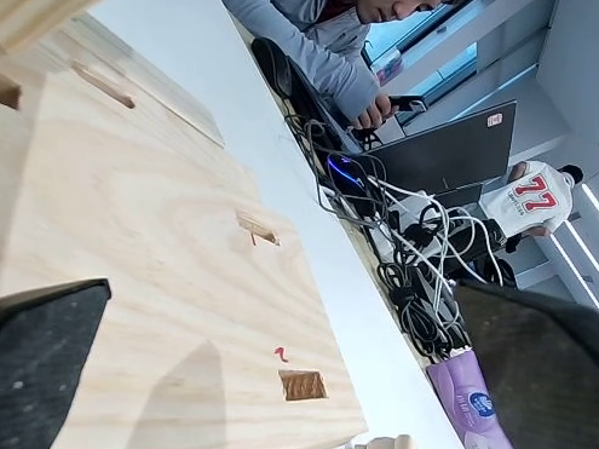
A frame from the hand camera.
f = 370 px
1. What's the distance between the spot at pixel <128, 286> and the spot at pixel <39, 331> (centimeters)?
5.4
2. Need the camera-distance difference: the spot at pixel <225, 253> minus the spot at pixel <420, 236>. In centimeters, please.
-52.0
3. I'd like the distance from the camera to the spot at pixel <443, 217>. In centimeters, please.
70.6
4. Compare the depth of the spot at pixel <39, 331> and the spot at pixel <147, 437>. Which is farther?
spot at pixel <147, 437>
